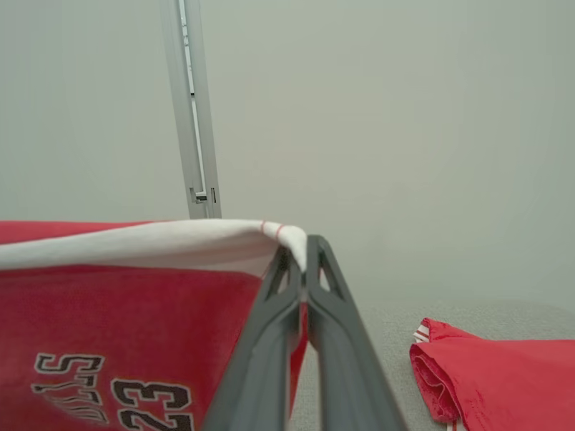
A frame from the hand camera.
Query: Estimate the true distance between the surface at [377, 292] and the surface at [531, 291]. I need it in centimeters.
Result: ~35.7cm
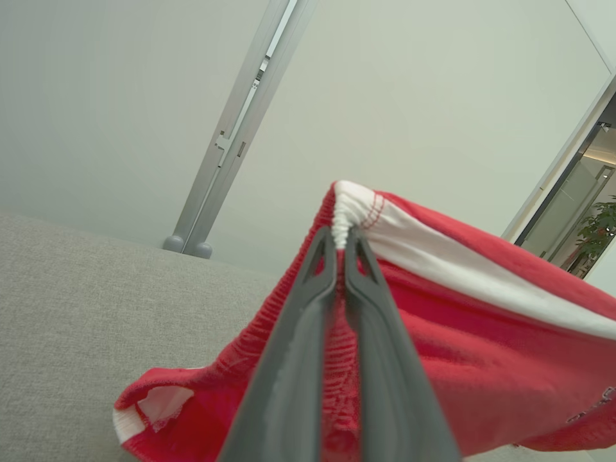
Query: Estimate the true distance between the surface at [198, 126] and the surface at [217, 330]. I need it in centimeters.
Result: ~46.8cm
